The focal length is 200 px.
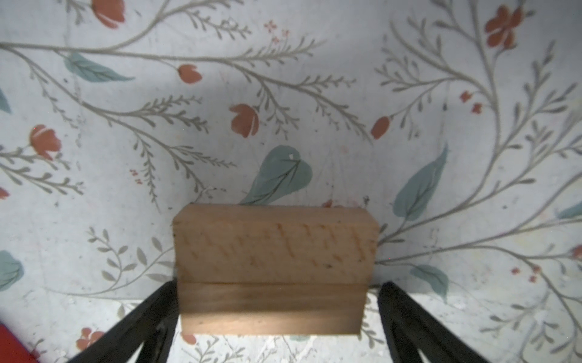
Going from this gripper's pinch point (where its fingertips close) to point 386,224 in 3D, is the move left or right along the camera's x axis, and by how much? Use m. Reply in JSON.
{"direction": "right", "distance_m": 0.047}

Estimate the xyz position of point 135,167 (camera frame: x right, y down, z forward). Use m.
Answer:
(-0.058, -0.003, 0.082)

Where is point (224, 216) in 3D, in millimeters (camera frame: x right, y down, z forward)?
(-21, 14, 76)

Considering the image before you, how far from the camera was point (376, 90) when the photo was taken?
76mm

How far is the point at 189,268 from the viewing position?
3.01 inches

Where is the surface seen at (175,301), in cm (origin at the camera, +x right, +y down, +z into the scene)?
(-4.6, 5.1, 8.9)

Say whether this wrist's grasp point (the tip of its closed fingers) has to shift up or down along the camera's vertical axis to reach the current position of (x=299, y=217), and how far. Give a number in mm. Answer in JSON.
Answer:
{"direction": "up", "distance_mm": 36}

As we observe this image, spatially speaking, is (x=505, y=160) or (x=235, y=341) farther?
(x=235, y=341)

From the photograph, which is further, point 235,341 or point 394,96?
point 235,341

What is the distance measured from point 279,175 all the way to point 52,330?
135mm

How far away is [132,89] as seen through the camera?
0.075m

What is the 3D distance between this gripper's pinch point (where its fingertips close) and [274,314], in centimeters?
1.2

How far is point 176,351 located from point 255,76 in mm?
131

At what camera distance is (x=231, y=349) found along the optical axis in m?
0.106

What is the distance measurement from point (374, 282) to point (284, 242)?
5.5 cm

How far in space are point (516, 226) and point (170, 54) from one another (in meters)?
0.158

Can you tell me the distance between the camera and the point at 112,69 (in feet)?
0.239

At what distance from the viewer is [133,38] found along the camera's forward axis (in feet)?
0.231

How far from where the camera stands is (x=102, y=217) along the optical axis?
87 millimetres

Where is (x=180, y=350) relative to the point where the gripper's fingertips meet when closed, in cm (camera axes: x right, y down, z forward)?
(-5.0, 3.4, 1.1)

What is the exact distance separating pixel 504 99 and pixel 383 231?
66mm

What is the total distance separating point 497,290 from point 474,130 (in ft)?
0.253

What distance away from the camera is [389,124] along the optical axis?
0.259 feet

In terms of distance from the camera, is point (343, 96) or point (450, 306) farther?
point (450, 306)

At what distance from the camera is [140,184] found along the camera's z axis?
0.273ft
